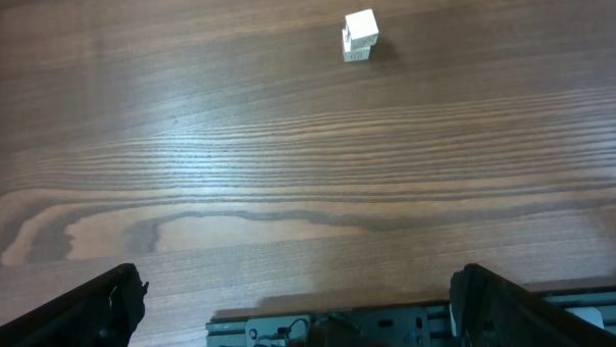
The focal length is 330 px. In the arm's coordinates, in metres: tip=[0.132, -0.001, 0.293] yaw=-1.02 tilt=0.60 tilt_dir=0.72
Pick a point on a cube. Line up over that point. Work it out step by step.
Cube: pixel (360, 20)
Going straight down, the gripper lands at: (332, 226)
Offset right in the image ≈ 0.034 m
Offset up in the image ≈ 0.226 m
Image right, in the arm's axes = (cos(yaw), sin(yaw)) = (cos(-1.02), sin(-1.02)) = (0.523, -0.852)
Image up, in the arm's axes = (-sin(yaw), cos(yaw)) = (0.852, 0.523)
Move = offset right × image right + offset up × image up = 0.034 × (0.523, -0.852) + 0.226 × (0.852, 0.523) = (0.210, 0.089) m
Goal = tip + move = (0.132, -0.001) + (0.210, 0.089) = (0.342, 0.088) m
Length of the move = √(0.210² + 0.089²) = 0.228 m
Lined up before moving (within 0.02 m)? 0.228 ≥ 0.02, so no
